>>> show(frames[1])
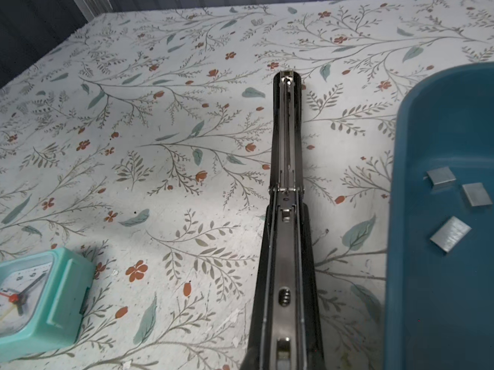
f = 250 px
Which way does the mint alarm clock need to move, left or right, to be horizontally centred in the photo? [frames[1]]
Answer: right
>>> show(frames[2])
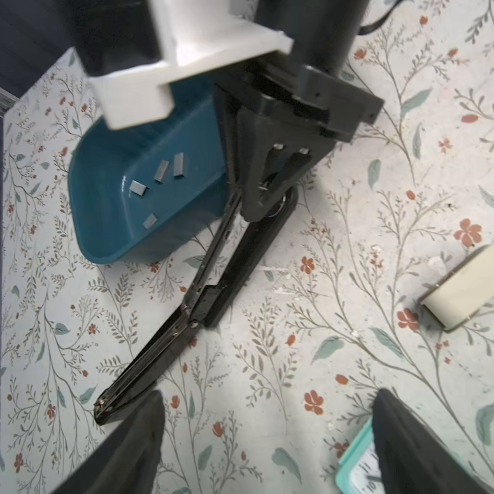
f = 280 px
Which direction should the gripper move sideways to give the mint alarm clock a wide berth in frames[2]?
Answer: left
